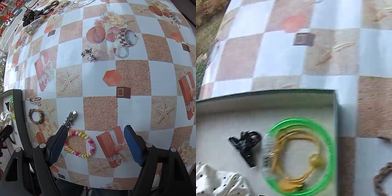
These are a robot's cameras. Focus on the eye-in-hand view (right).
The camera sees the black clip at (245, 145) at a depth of 20.4 cm.
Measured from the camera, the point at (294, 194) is 17.4 cm away.
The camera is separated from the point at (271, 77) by 24.3 cm.
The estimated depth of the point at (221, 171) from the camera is 21.5 cm.
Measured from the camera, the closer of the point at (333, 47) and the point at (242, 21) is the point at (333, 47).
